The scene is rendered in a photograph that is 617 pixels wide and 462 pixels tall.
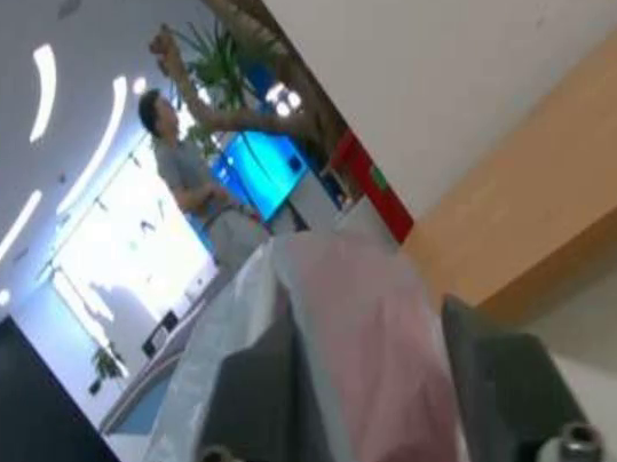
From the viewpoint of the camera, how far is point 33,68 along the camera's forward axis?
175.69 inches

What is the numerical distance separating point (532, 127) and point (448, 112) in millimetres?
184

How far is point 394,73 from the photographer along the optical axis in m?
0.78

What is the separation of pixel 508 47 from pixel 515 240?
35.4cm

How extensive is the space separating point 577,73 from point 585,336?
0.32 m

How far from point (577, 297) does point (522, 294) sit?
33 mm

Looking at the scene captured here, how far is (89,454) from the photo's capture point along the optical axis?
5.24 metres

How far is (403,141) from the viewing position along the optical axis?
0.81m

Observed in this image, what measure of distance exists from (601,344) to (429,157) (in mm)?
469

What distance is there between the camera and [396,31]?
0.75 meters

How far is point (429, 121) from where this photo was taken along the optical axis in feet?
2.55

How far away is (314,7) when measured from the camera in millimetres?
807

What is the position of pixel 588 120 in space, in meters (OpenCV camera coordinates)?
(0.223, -0.066, 0.441)

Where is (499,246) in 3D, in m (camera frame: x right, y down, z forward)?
(0.142, 0.009, 0.412)

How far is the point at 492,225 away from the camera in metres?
0.46

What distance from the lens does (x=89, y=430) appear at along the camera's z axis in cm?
532.0

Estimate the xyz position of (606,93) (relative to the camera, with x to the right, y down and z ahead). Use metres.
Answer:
(0.244, -0.085, 0.454)

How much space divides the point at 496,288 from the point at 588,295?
56 mm
